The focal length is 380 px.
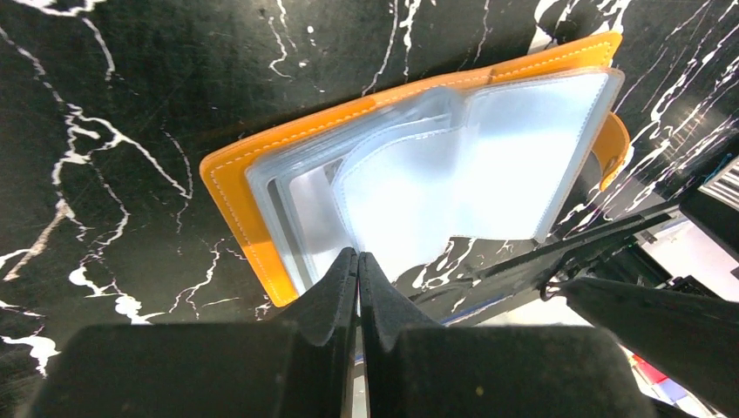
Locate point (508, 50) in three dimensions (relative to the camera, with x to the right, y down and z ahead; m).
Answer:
(0.052, -0.058, 0.134)

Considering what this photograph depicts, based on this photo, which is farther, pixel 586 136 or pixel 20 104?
pixel 586 136

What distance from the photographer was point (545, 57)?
133 millimetres

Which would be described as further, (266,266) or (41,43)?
(266,266)

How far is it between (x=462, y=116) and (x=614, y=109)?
0.129m

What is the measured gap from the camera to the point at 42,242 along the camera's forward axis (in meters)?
0.109

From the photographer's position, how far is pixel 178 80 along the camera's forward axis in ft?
0.301

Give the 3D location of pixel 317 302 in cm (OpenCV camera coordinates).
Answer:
(-1.1, 2.1, 9.0)

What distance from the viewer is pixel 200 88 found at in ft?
0.314

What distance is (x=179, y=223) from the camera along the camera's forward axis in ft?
0.414

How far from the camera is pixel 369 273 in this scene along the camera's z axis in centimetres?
11.4

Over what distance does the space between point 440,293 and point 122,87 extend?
280 millimetres

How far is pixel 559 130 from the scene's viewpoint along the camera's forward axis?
0.473 ft

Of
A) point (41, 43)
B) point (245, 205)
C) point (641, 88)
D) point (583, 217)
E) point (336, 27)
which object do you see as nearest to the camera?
point (41, 43)

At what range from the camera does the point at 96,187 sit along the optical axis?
10.3cm

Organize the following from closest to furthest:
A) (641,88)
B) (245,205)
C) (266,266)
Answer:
(245,205) → (266,266) → (641,88)

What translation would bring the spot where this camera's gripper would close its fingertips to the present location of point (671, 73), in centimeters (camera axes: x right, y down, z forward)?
(17.0, -9.3, 5.2)

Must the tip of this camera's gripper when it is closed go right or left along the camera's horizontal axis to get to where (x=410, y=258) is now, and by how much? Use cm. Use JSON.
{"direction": "right", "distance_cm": 2.5}

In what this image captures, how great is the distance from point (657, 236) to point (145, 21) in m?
0.595

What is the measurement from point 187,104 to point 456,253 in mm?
200

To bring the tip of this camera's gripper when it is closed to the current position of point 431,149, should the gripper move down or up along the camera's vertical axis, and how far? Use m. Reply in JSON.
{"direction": "up", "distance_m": 0.040}

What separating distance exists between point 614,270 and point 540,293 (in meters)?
0.087

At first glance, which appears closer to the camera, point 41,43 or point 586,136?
point 41,43

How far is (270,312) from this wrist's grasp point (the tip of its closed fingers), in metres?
0.078

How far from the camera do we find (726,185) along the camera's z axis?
373mm

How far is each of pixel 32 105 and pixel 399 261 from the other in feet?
0.459

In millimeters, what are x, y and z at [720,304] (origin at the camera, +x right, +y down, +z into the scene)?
(92, 24, 96)
